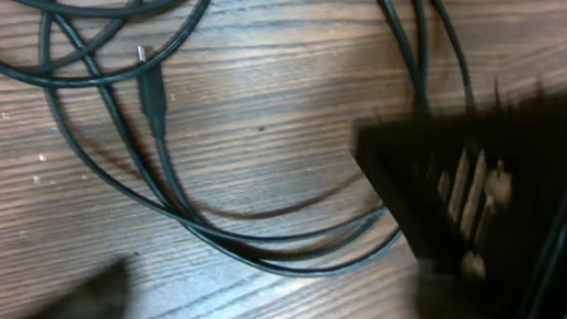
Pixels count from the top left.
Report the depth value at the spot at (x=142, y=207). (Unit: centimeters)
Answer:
18
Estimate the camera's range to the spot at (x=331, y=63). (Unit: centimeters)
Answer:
18
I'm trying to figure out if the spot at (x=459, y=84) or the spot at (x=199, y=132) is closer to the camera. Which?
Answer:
spot at (x=199, y=132)
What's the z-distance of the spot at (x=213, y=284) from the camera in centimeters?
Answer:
20
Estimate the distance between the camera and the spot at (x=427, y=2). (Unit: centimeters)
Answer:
19
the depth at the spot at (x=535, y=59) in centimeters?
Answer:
22
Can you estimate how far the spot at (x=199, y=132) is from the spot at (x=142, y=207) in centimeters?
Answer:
5
